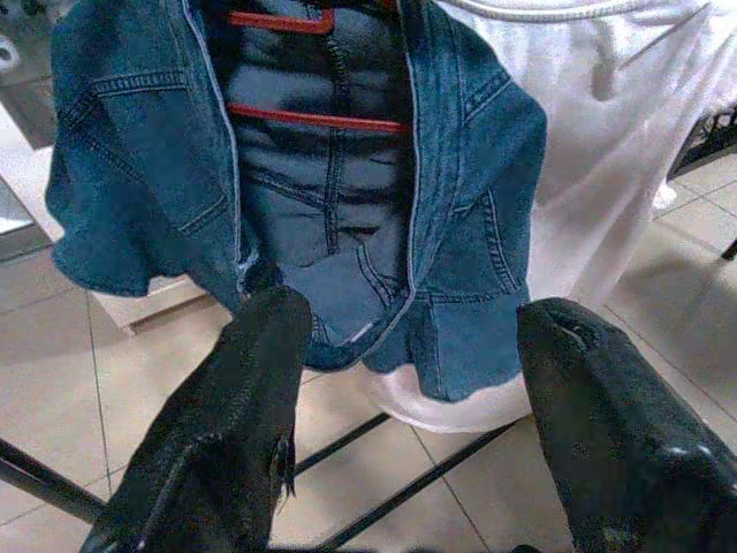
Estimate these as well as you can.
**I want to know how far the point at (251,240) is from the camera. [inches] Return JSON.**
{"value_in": 12.1}

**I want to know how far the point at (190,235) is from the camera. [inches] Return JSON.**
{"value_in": 13.6}

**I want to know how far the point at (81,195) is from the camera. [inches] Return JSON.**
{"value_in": 14.0}

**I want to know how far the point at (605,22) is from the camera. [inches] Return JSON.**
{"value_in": 12.3}

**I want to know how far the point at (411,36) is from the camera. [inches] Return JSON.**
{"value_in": 9.0}

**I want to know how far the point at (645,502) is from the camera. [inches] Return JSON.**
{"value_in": 2.4}

